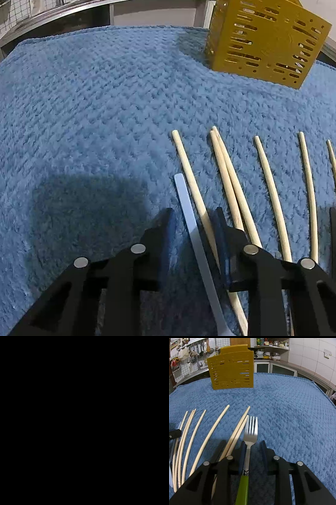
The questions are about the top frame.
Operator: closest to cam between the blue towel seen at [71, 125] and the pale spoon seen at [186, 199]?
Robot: the pale spoon
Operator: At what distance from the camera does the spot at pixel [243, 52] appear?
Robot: about 19.5 centimeters
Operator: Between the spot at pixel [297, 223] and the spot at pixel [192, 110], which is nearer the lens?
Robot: the spot at pixel [297, 223]
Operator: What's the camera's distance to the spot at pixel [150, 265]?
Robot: about 6.8 centimeters
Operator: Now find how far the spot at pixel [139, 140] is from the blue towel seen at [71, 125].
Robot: about 7.3 centimeters
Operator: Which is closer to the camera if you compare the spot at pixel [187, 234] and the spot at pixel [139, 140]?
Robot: the spot at pixel [187, 234]
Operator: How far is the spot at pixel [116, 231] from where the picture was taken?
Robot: about 11.9 centimeters
